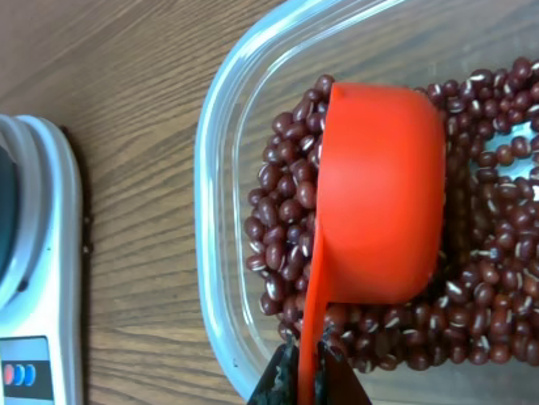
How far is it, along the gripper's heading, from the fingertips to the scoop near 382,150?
Estimated 2.3 cm.
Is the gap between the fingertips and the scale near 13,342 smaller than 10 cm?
Nope
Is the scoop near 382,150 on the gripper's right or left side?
Should be right.
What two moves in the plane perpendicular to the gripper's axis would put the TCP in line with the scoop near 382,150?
Aligning the claw with the scoop near 382,150 in the gripper's frame takes 1.4 cm right and 4.3 cm up.
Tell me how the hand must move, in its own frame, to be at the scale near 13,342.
Move 20.6 cm left, 12.6 cm down and 14.6 cm forward.
